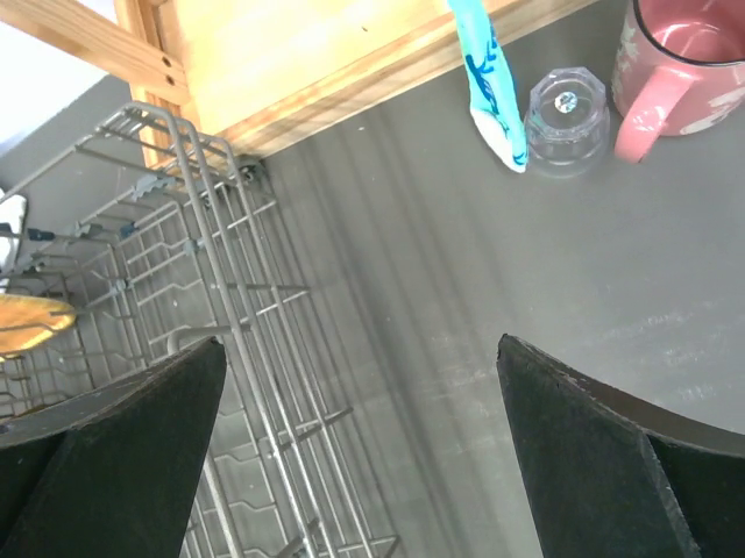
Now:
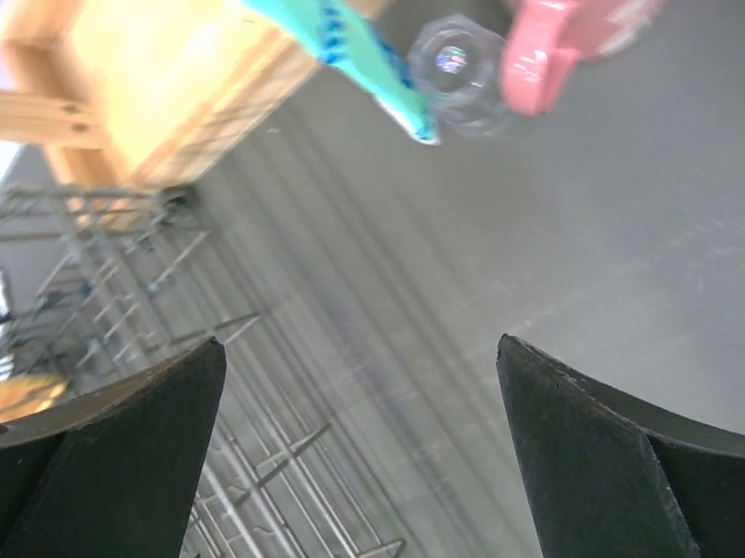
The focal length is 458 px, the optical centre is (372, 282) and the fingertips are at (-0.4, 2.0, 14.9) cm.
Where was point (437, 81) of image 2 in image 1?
[548, 118]
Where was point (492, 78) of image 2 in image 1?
[593, 128]
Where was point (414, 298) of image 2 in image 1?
[459, 308]
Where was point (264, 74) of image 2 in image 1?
[381, 77]
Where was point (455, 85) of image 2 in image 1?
[563, 125]
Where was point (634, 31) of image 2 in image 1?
[715, 123]
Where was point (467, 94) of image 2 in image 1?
[569, 135]
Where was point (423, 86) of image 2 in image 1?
[535, 118]
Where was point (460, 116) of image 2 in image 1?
[551, 154]
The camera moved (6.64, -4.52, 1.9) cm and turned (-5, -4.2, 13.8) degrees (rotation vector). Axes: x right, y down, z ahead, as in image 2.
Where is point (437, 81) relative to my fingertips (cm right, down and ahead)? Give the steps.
Same point in image 1: (548, 118)
Lens distortion: small
With the camera's turn undone = (548, 118) rotated by (5, 4.2, -13.8) degrees = (543, 21)
Shift in x = 543 - 437 = 106 px
Pixels from centre = 543 - 372 = 171 px
Depth = (focal length * move right - pixels from centre * move ahead) / shift = (458 * 6.64 - 171 * 1.9) / 106 = (3041.12 - 324.9) / 106 = 2716.22 / 106 = 25.6 cm
Right of the camera = (x - centre x) * depth / focal length = (437 - 372) * 25.6 / 458 = 3.6 cm
Down from the camera = (y - centre y) * depth / focal length = (81 - 282) * 25.6 / 458 = -11.2 cm
From the fingertips = (right, down, depth) - fingertips = (3.6, -11.2, 25.6) - (-0.4, 2.0, 14.9) = (4.0, -13.2, 10.7) cm
Between the fingers? no
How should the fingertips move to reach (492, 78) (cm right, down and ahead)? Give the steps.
Same point in image 1: (593, 128)
Lens distortion: small
With the camera's turn undone = (593, 128) rotated by (5, 4.2, -13.8) degrees = (593, 19)
Shift in x = 593 - 492 = 101 px
Pixels from centre = 593 - 372 = 221 px
Depth = (focal length * move right - pixels from centre * move ahead) / shift = (458 * 6.64 - 221 * 1.9) / 101 = (3041.12 - 419.9) / 101 = 2621.22 / 101 = 26.0 cm
Right of the camera: about 6.9 cm
Down from the camera: about -11.7 cm
From the fingertips = (right, down, depth) - fingertips = (6.9, -11.7, 26.0) - (-0.4, 2.0, 14.9) = (7.3, -13.7, 11.1) cm
Between the fingers? no
